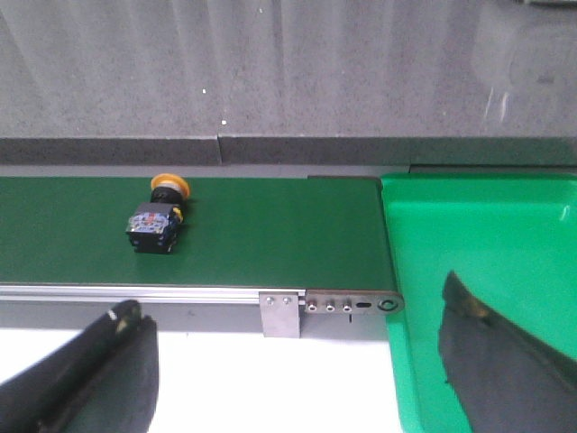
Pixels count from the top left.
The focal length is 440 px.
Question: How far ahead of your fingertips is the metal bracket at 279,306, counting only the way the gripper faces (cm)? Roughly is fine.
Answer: approximately 23 cm

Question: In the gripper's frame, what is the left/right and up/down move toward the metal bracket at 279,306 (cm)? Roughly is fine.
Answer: 1 cm left, 14 cm down

